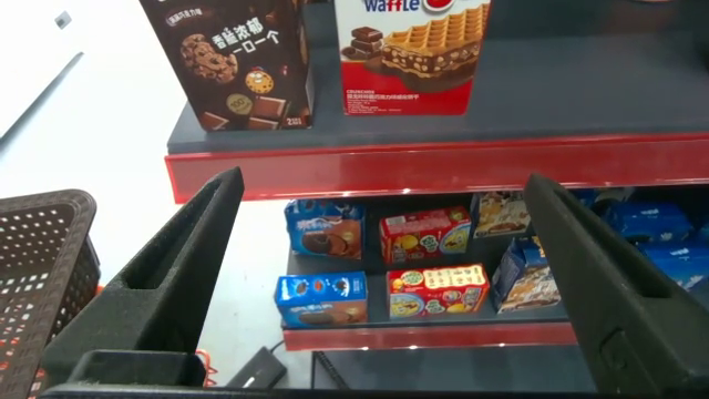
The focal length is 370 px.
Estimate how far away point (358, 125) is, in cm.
26.1
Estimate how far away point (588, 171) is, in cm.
27.3
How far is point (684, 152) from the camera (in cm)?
27.1
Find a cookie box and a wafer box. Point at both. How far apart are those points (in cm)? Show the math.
Cookie box: at (321, 299), depth ≈ 51.1 cm
Wafer box: at (410, 39), depth ≈ 22.3 cm
Gap across the image ≈ 24.8 cm
Depth gap = 51.1 − 22.3 = 28.8 cm
Total distance = √(gap across the image² + depth gap²) = √(24.8² + 28.8²) = 38.0 cm
